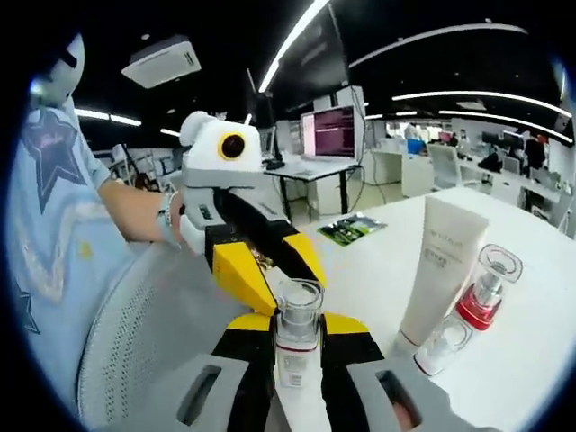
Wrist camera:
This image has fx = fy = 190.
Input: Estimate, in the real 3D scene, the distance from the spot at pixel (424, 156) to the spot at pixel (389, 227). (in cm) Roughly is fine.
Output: 245 cm
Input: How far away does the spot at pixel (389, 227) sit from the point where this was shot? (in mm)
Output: 476 mm
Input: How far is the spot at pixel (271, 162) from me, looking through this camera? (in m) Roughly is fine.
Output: 0.85 m
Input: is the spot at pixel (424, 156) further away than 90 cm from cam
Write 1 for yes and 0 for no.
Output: 1
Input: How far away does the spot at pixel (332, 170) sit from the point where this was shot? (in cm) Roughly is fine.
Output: 65 cm
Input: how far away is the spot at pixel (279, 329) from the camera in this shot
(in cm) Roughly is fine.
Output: 10 cm
